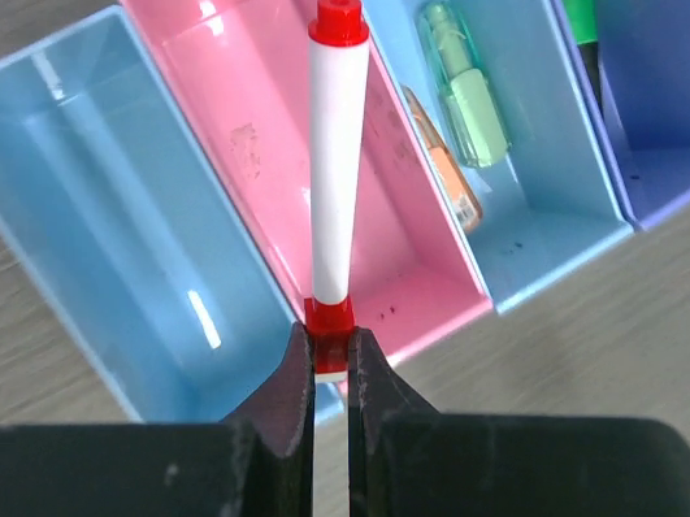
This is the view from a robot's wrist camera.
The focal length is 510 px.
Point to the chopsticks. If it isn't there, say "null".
null

Where along the depth axis is the point at (360, 365), counting from the camera? Reply in plain English.
The camera is 4.3 inches from the point at (360, 365).

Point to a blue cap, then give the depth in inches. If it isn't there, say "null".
null

Please report the distance between the lens and the pink bin @ (252, 151). Reply in plain English. If it isn't there, say "null".
Estimated at 9.9 inches.

Quick one: depth of the point at (677, 292)? Reply in plain English.
13.1 inches from the camera.

The red cap @ (339, 24) — depth? Reply in plain English. If it isn't there, say "null".
Roughly 2.9 inches from the viewpoint.

